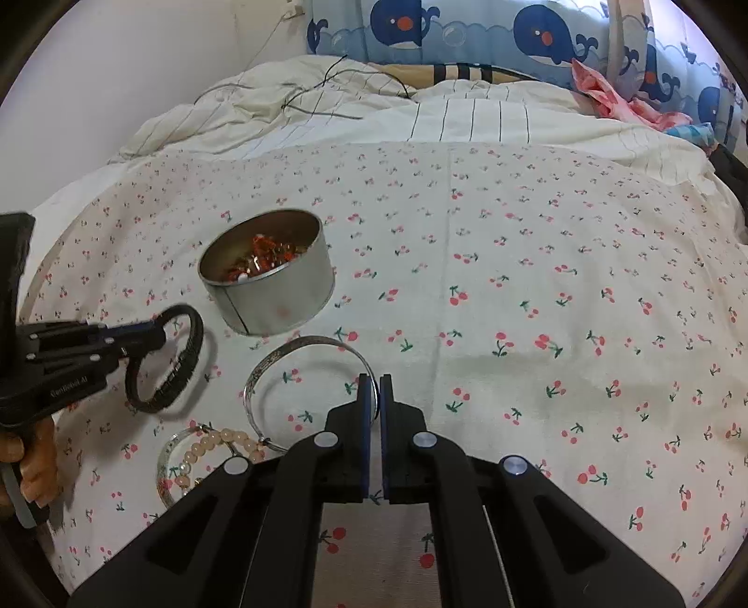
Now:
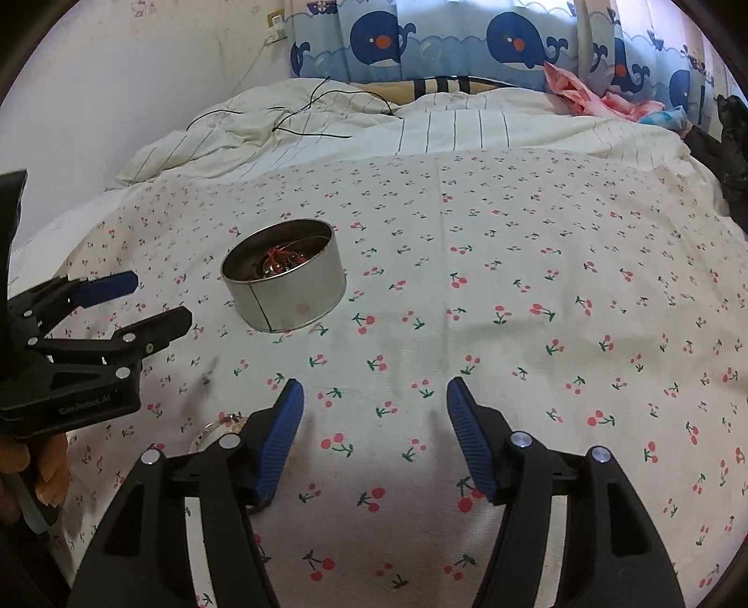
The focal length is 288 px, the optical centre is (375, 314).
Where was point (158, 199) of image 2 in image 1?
[157, 175]
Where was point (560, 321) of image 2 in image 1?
[567, 359]
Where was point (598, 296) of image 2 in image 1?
[612, 331]
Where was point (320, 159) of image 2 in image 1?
[328, 140]
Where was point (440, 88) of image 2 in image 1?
[461, 75]
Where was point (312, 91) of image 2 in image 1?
[327, 69]
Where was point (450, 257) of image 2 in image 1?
[452, 266]
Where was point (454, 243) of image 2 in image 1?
[459, 249]
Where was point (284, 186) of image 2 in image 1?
[285, 167]
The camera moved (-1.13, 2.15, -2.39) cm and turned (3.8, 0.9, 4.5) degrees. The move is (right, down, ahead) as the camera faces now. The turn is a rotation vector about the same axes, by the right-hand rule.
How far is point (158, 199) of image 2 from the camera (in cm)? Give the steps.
In image 1: (157, 175)
Lens distortion: too large to triangulate
Depth ~ 42.4 cm
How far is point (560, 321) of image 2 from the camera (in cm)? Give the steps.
In image 1: (567, 359)
Lens distortion: too large to triangulate
Depth ~ 16.4 cm
